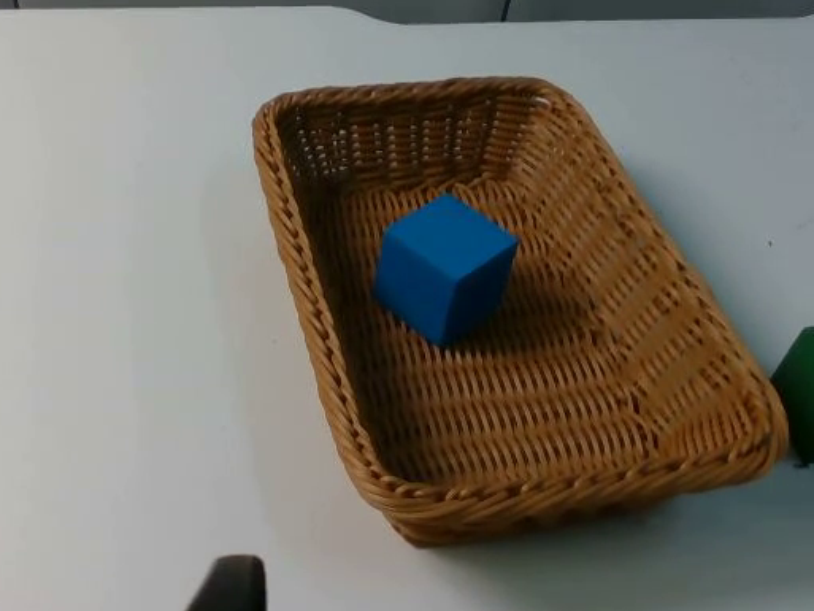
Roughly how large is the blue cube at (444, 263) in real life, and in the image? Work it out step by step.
True size ≈ 7.0 cm
Opposite edges: (405, 321), (480, 213)
Size in pixels = sqrt((480 - 405)^2 + (321 - 213)^2) = 131 px
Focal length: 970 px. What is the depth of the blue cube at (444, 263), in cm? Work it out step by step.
Distance from the camera = focal length * true size / size in pixels = 970 * 7.0 / 131 = 51.8 cm
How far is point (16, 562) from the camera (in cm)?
43.6
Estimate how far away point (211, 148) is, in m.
0.647
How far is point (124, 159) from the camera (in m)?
0.634
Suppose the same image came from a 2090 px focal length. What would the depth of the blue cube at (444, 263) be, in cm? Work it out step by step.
Distance from the camera = focal length * true size / size in pixels = 2090 * 7.0 / 131 = 111.7 cm
